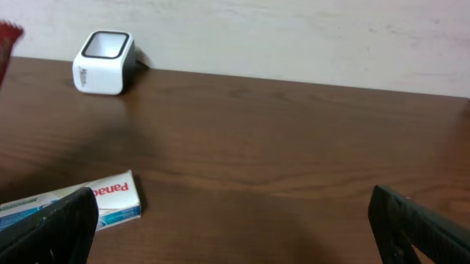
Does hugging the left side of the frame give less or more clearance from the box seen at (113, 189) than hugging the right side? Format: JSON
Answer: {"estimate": "less"}
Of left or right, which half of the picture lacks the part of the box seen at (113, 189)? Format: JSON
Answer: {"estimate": "right"}
